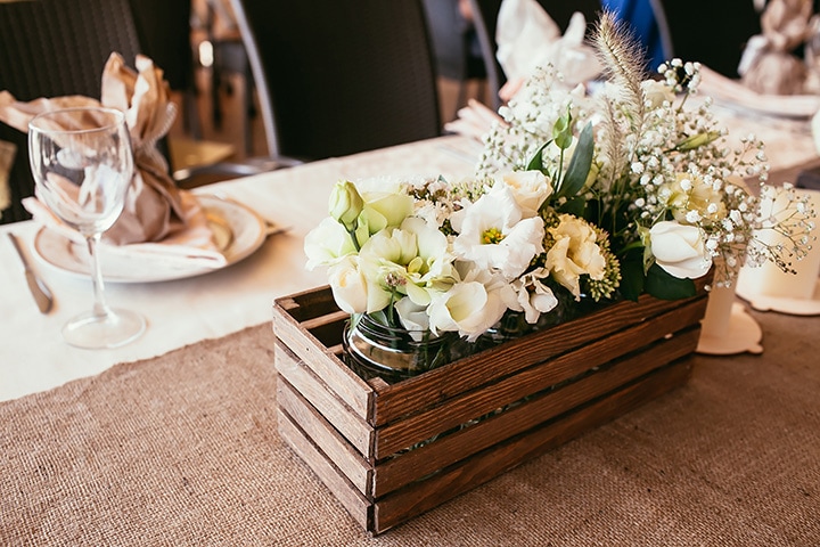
I'm curious how long the wine glass is.
Answer:
From one end to the other, the wine glass is roughly 19.5 centimetres.
The floral arrangement @ 562,209 and the folded napkin @ 153,253: which of them is farther from the lens?
Answer:
Of the floral arrangement @ 562,209 and the folded napkin @ 153,253, the one farther from the camera is the folded napkin.
Who is nearer to the camera, the rustic wooden crate or the dinner plate @ 150,268?
Answer:
Checking the rustic wooden crate against the dinner plate @ 150,268, the one with less depth is the rustic wooden crate.
